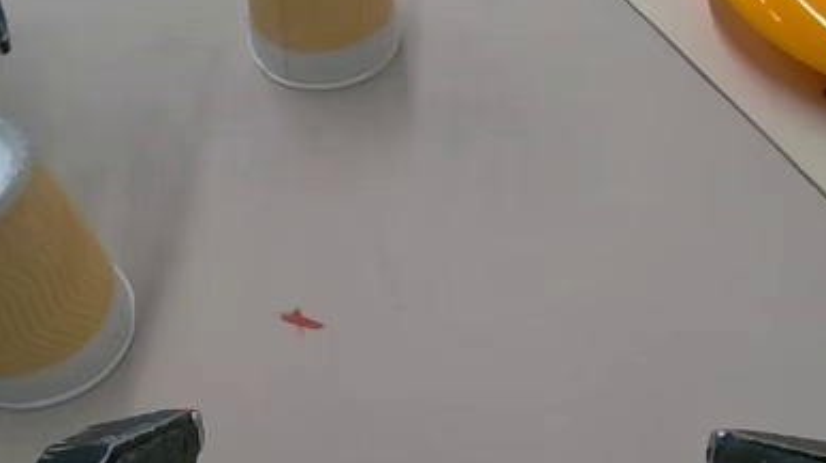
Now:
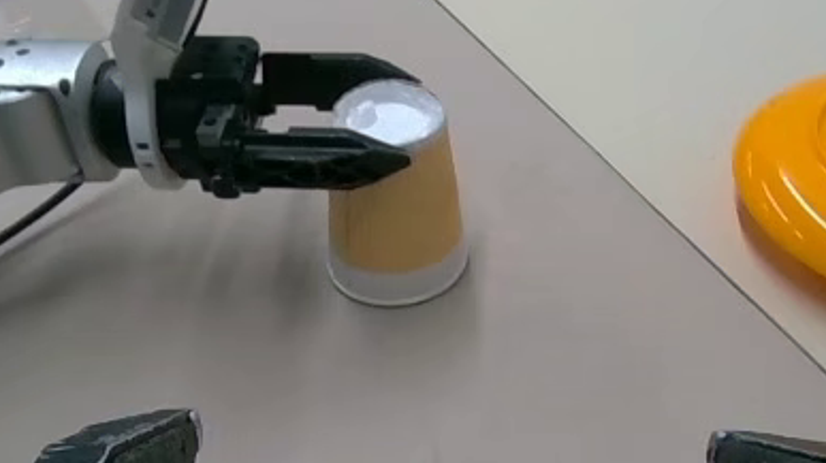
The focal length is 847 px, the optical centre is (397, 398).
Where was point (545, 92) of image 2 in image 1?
out of view
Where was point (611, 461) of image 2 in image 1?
[562, 259]
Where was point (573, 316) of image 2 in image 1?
[524, 107]
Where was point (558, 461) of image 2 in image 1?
[505, 259]
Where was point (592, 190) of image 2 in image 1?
out of view
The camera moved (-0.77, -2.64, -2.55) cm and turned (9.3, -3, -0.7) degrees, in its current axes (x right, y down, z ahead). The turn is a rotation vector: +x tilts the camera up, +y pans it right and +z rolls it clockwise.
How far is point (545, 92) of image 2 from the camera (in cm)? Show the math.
Same point in image 1: out of view, so can't triangulate
Estimated depth ≈ 54.5 cm
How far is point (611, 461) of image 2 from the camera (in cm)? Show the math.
Same point in image 1: (562, 259)
Lens distortion: small
Corrected for the turn = (562, 259) rotated by (-9.3, 3, 0.7) degrees = (607, 399)
Disparity in y = 399 − 461 = -62 px
Pixels from centre = 399 − 398 = 1 px
Depth = (focal length × move down − pixels from centre × move ahead) / disparity = (847 × (-2.64) − 1 × (-2.55)) / (-62) = (-2236.08 − (-2.55)) / (-62) = -2233.53 / (-62) = 36.0 cm
